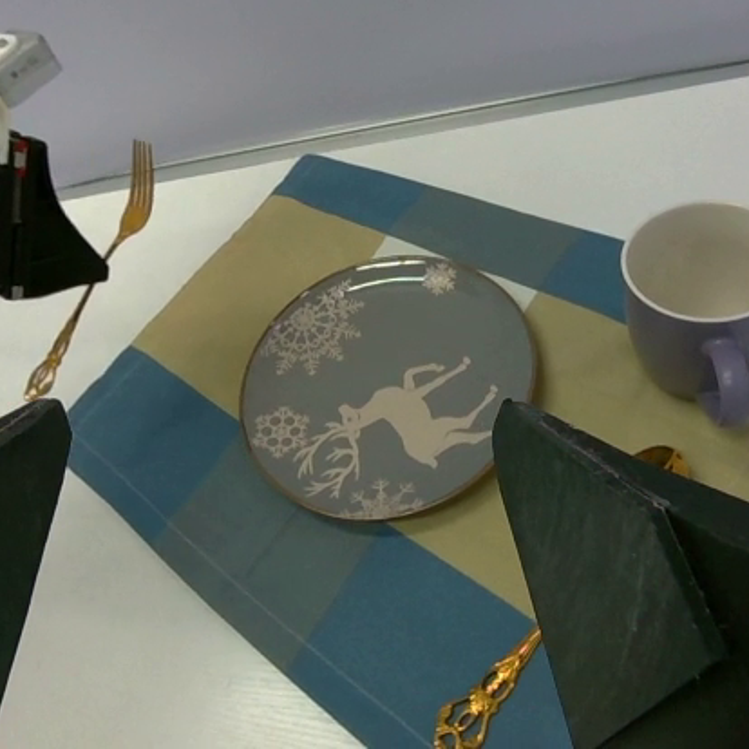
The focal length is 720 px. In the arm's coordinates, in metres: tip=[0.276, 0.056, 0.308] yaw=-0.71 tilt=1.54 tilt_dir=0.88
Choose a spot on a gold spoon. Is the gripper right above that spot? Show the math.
Gold spoon: at (465, 720)
Going straight down, the gripper lands at: (497, 696)
Offset right in the picture ≈ -0.019 m
Offset up in the picture ≈ -0.011 m
Picture right, in the arm's axes = (cos(yaw), sin(yaw)) = (cos(-0.71), sin(-0.71)) = (0.758, -0.652)
Picture up, in the arm's axes = (-sin(yaw), cos(yaw)) = (0.652, 0.758)
Move = offset right × picture right + offset up × picture up = -0.019 × (0.758, -0.652) + (-0.011) × (0.652, 0.758) = (-0.022, 0.004) m
Target = tip + move = (0.276, 0.056) + (-0.022, 0.004) = (0.254, 0.060) m
Distance to move = √((-0.022)² + 0.004²) = 0.022 m
Lined up (within 0.02 m)? 0.022 ≥ 0.02, so no
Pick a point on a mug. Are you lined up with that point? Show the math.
Mug: at (710, 268)
Going straight down, the gripper lands at: (497, 696)
Offset right in the picture ≈ 0.164 m
Offset up in the picture ≈ 0.196 m
Picture right, in the arm's axes = (cos(yaw), sin(yaw)) = (cos(-0.71), sin(-0.71)) = (0.758, -0.652)
Picture up, in the arm's axes = (-sin(yaw), cos(yaw)) = (0.652, 0.758)
Move = offset right × picture right + offset up × picture up = 0.164 × (0.758, -0.652) + 0.196 × (0.652, 0.758) = (0.252, 0.042) m
Target = tip + move = (0.276, 0.056) + (0.252, 0.042) = (0.528, 0.098) m
Distance to move = √(0.252² + 0.042²) = 0.255 m
Lined up (within 0.02 m)? 0.255 ≥ 0.02, so no
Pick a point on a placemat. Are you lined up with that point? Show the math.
Placemat: at (384, 617)
Going straight down, the gripper lands at: (497, 696)
Offset right in the picture ≈ -0.058 m
Offset up in the picture ≈ 0.046 m
Picture right, in the arm's axes = (cos(yaw), sin(yaw)) = (cos(-0.71), sin(-0.71)) = (0.758, -0.652)
Picture up, in the arm's axes = (-sin(yaw), cos(yaw)) = (0.652, 0.758)
Move = offset right × picture right + offset up × picture up = -0.058 × (0.758, -0.652) + 0.046 × (0.652, 0.758) = (-0.014, 0.073) m
Target = tip + move = (0.276, 0.056) + (-0.014, 0.073) = (0.262, 0.129) m
Distance to move = √((-0.014)² + 0.073²) = 0.074 m
Lined up (within 0.02 m)? 0.074 ≥ 0.02, so no
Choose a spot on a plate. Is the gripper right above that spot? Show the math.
Plate: at (380, 377)
Going straight down, the gripper lands at: (497, 696)
Offset right in the picture ≈ -0.045 m
Offset up in the picture ≈ 0.210 m
Picture right, in the arm's axes = (cos(yaw), sin(yaw)) = (cos(-0.71), sin(-0.71)) = (0.758, -0.652)
Picture up, in the arm's axes = (-sin(yaw), cos(yaw)) = (0.652, 0.758)
Move = offset right × picture right + offset up × picture up = -0.045 × (0.758, -0.652) + 0.210 × (0.652, 0.758) = (0.103, 0.189) m
Target = tip + move = (0.276, 0.056) + (0.103, 0.189) = (0.379, 0.245) m
Distance to move = √(0.103² + 0.189²) = 0.215 m
Lined up (within 0.02 m)? 0.215 ≥ 0.02, so no
